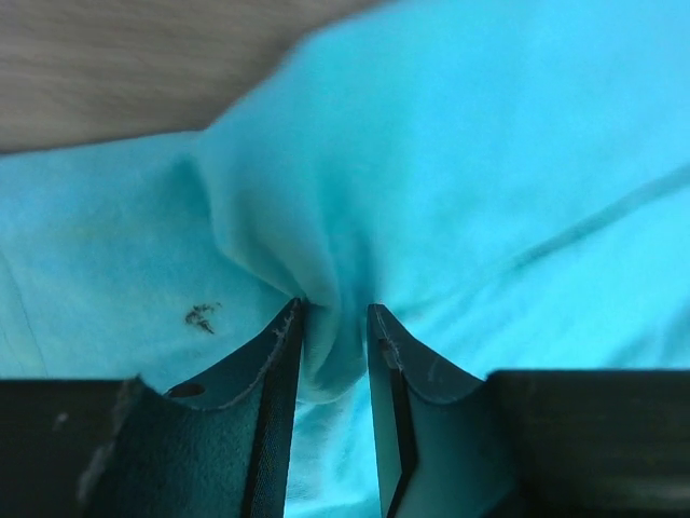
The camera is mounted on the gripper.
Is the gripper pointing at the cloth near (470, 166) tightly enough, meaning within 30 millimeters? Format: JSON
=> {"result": false}
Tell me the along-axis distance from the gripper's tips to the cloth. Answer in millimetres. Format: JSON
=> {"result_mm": 44}
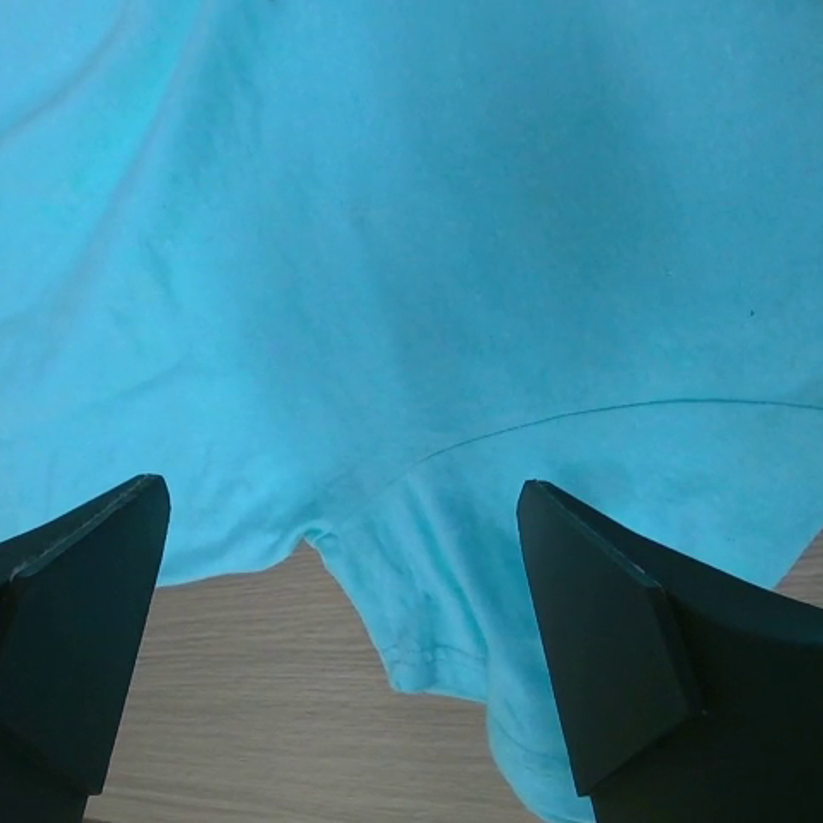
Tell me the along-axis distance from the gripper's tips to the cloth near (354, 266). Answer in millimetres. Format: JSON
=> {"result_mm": 118}
